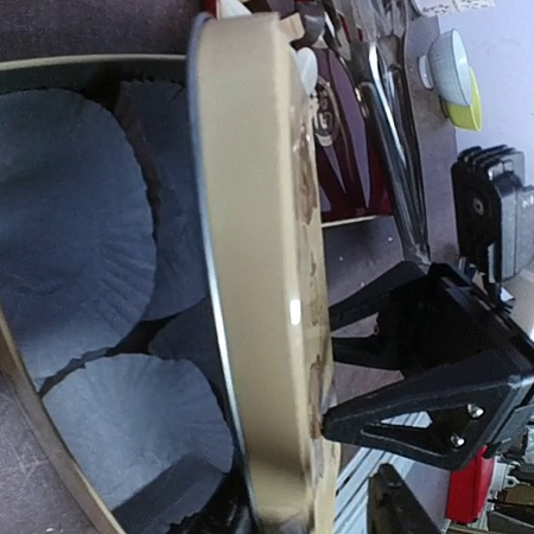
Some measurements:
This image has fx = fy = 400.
From the hand's current position, the white pleated paper cups located at x=51, y=227 is to the left.
In the gripper's frame, the white pleated paper cups located at x=51, y=227 sits relative to its pointing line, up or down, at 2.0 inches up.
